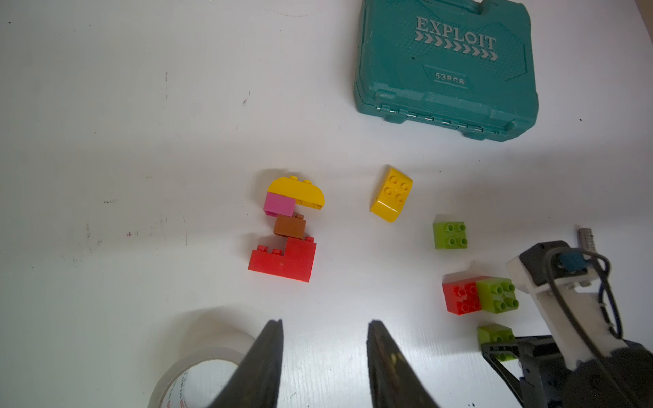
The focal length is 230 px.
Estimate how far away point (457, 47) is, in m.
0.294
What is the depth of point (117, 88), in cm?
26.8
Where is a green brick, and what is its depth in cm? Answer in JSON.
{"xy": [451, 235], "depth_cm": 28.3}
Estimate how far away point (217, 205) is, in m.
0.262
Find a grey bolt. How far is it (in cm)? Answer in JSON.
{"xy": [586, 236], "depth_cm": 32.5}
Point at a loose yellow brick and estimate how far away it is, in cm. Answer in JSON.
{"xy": [390, 194], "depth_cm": 27.7}
